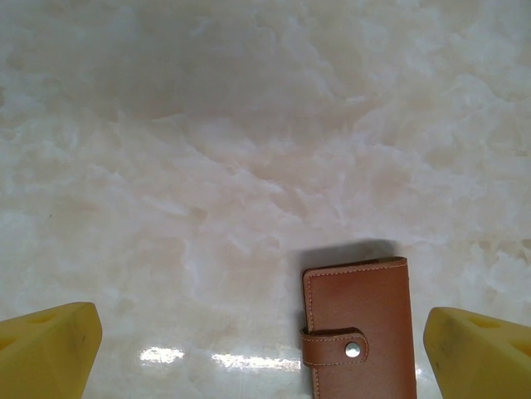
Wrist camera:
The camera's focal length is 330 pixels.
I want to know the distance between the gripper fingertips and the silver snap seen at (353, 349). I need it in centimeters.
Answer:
14.3 cm.
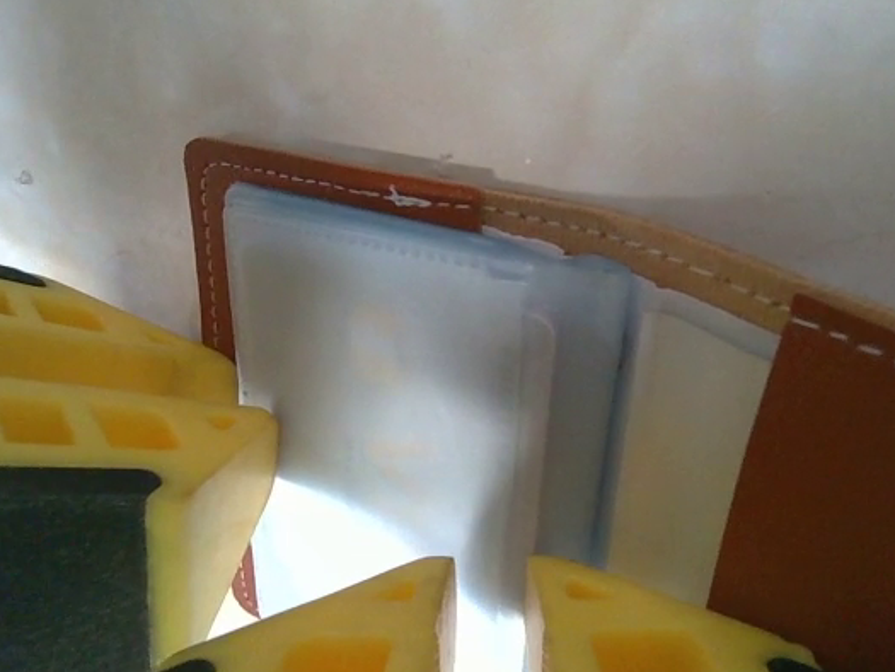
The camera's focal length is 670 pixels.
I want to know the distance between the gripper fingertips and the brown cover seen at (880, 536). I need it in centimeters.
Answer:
5.0 cm.
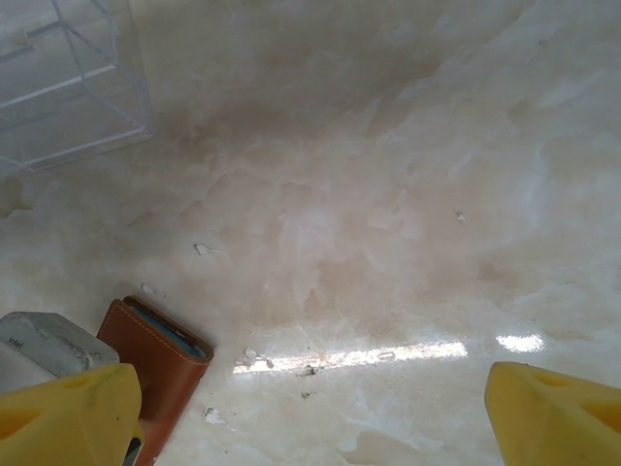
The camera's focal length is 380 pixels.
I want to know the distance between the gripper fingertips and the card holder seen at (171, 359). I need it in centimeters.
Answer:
17.0 cm.
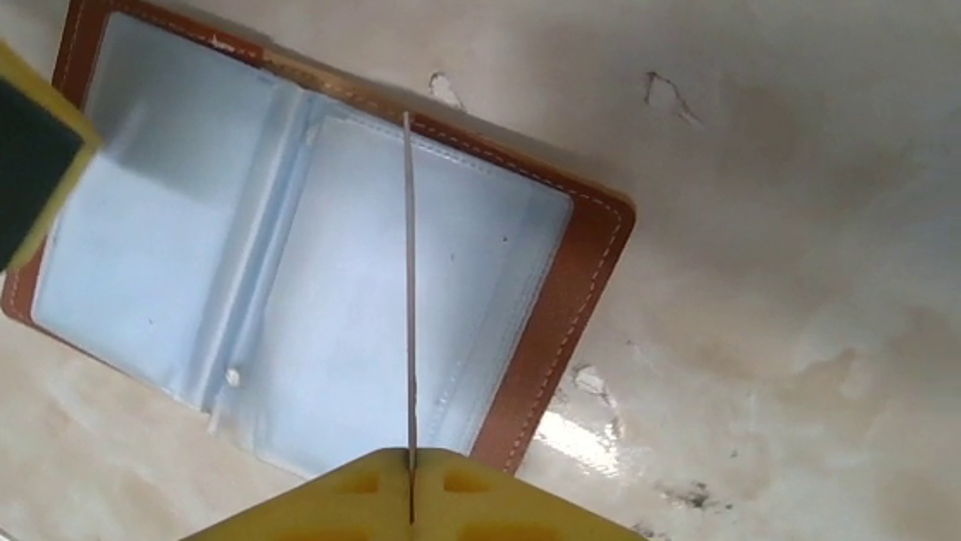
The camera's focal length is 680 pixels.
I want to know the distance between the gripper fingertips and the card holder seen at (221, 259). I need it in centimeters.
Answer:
10.3 cm.
